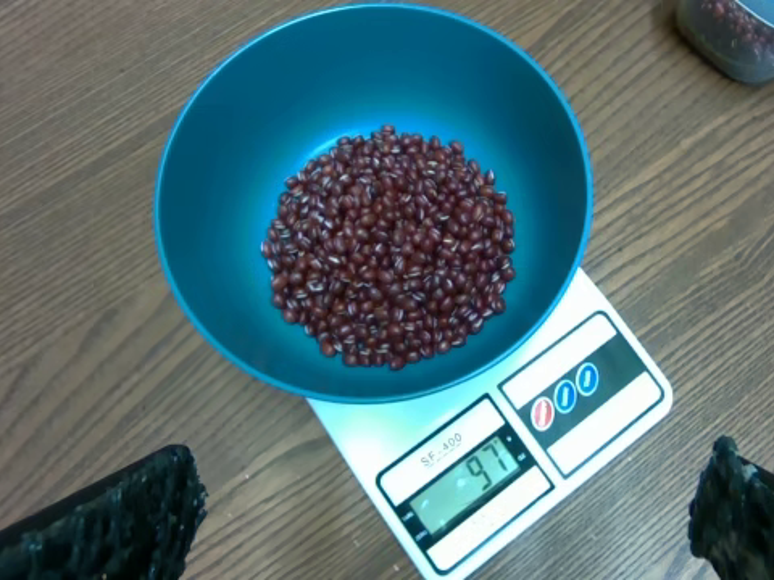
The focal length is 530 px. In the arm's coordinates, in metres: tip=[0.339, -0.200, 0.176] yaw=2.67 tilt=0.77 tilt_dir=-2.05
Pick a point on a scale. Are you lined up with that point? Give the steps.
Scale: pixel (466, 456)
Going straight down, the gripper lands at: (452, 467)
Gap right in the image ≈ 0.008 m
Gap up in the image ≈ 0.005 m
Image right, in the arm's axes = (cos(yaw), sin(yaw)) = (cos(2.67), sin(2.67)) = (-0.891, 0.454)
Image up, in the arm's axes = (-sin(yaw), cos(yaw)) = (-0.454, -0.891)
Move = gap right · image right + gap up · image up = 0.008 · (-0.891, 0.454) + 0.005 · (-0.454, -0.891) = (-0.009, -0.001) m
New position = tip + move = (0.339, -0.200) + (-0.009, -0.001) = (0.330, -0.201) m
Distance to move = √((-0.009)² + (-0.001)²) = 0.009 m
Lined up (within 0.02 m)? 0.009 < 0.02, so yes
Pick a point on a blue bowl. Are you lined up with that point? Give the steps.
Blue bowl: pixel (360, 66)
Going straight down, the gripper lands at: (452, 467)
Gap right in the image ≈ -0.044 m
Gap up in the image ≈ 0.179 m
Image right, in the arm's axes = (cos(yaw), sin(yaw)) = (cos(2.67), sin(2.67)) = (-0.891, 0.454)
Image up, in the arm's axes = (-sin(yaw), cos(yaw)) = (-0.454, -0.891)
Move = gap right · image right + gap up · image up = -0.044 · (-0.891, 0.454) + 0.179 · (-0.454, -0.891) = (-0.042, -0.179) m
New position = tip + move = (0.339, -0.200) + (-0.042, -0.179) = (0.297, -0.379) m
Distance to move = √((-0.042)² + (-0.179)²) = 0.184 m
Lined up (within 0.02 m)? 0.184 ≥ 0.02, so no
